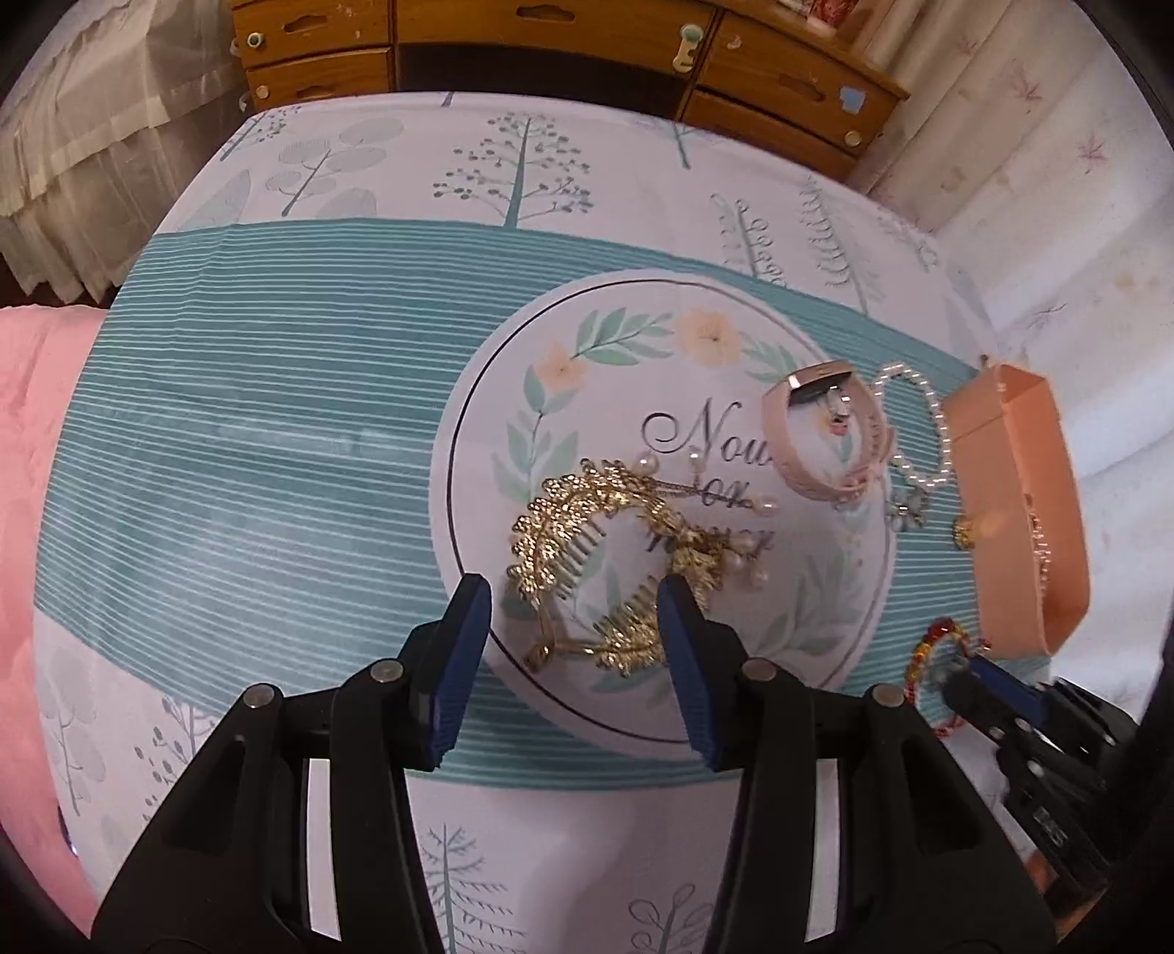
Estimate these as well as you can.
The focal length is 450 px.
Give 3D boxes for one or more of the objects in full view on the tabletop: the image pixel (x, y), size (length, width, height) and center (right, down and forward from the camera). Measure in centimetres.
pink smart band: [877, 437], [7.0, 5.6, 2.4], [10.7, -1.8, 17.5] cm

